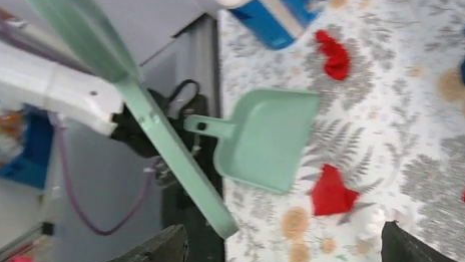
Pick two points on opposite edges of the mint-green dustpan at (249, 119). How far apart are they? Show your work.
True size ≈ 13.6 cm
Edge pixels: (231, 177), (259, 88)
Apparent size = √((259 - 231)² + (177 - 88)²) = 93 px
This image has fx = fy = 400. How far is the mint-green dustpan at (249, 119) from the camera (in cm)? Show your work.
Distance = focal length × true size / apparent size = 400 × 13.6 / 93 = 58.5 cm
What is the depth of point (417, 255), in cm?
11.1
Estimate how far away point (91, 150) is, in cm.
88.9
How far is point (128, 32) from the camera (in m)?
0.788
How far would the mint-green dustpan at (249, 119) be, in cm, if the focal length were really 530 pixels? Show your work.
Distance = focal length × true size / apparent size = 530 × 13.6 / 93 = 77.5 cm
